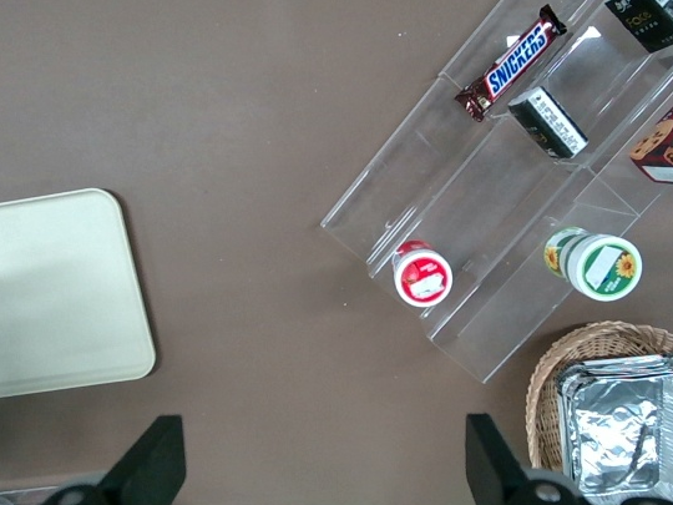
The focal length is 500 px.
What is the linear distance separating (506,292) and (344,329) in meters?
0.206

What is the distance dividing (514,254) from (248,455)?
0.434 meters

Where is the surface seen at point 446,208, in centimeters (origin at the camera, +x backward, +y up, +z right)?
(-59.1, 5.3, 13.3)

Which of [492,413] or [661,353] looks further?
[492,413]

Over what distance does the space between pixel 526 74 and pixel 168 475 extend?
49.5 centimetres

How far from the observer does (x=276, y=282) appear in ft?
2.038

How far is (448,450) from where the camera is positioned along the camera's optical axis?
0.661 metres

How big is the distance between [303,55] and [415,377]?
41.7 cm

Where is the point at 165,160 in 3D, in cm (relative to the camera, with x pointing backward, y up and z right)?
(-60.0, 11.0, -20.4)

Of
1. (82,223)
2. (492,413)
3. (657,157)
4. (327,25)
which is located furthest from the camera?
(492,413)

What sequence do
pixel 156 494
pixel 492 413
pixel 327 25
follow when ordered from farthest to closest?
pixel 492 413, pixel 327 25, pixel 156 494

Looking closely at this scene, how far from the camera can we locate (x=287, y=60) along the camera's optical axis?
56.8cm

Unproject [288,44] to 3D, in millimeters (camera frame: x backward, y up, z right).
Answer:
(-564, 237, -54)

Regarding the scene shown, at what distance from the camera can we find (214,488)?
2.238ft

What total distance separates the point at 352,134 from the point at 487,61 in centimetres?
17.3

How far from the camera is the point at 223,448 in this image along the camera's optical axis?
66.9 cm

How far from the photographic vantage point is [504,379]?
63.7 centimetres

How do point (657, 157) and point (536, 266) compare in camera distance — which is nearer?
point (657, 157)

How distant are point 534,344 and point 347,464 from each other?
0.293 meters

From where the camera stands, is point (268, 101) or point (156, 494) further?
point (268, 101)

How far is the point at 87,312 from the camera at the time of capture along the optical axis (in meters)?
0.642

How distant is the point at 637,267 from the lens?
377 mm

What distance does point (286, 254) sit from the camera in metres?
0.614
